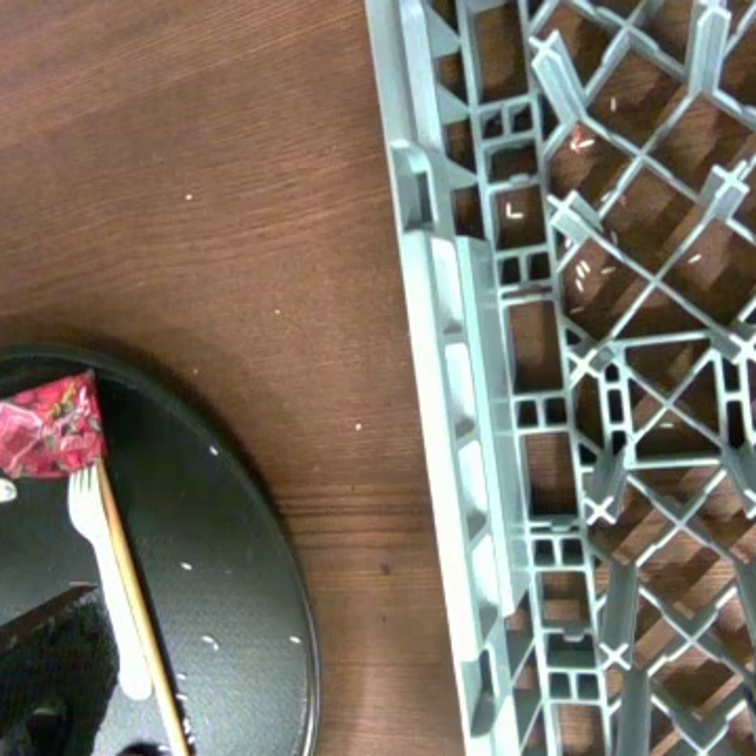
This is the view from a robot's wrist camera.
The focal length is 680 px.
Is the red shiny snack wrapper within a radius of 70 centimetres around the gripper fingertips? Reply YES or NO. YES
